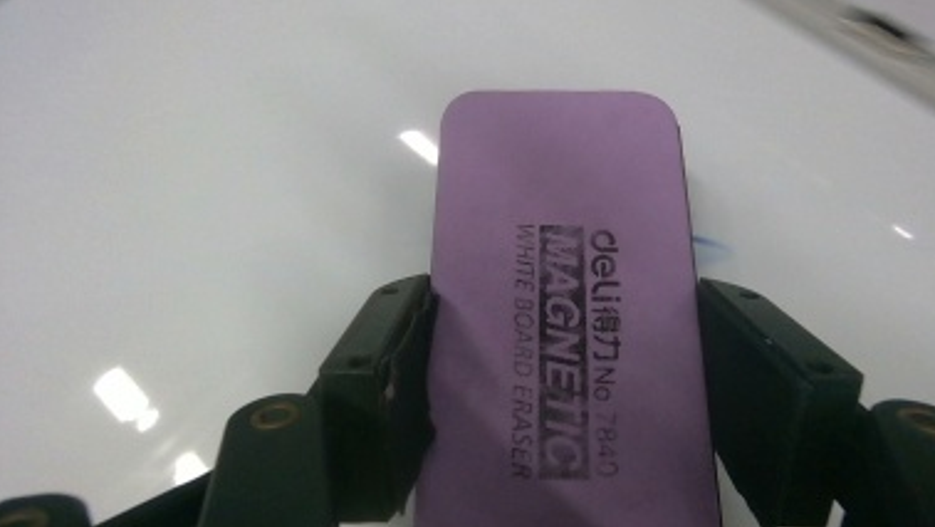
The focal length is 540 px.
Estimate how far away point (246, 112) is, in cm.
14.6
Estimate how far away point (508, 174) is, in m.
0.10
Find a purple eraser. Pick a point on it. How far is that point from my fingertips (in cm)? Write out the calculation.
Where the fingertips would meet: at (551, 323), depth: about 11.2 cm
Purple eraser: at (565, 498), depth: about 7.9 cm
Ahead = object depth - fingertip depth = 7.9 - 11.2 = -3.3 cm
Right of the fingertips: about 0.0 cm
Down from the fingertips: about 2.4 cm
Total distance = sqrt(ahead^2 + right^2 + down^2) = sqrt((-3.3)^2 + 0.0^2 + 2.4^2) = 4.1 cm
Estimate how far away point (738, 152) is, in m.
0.14
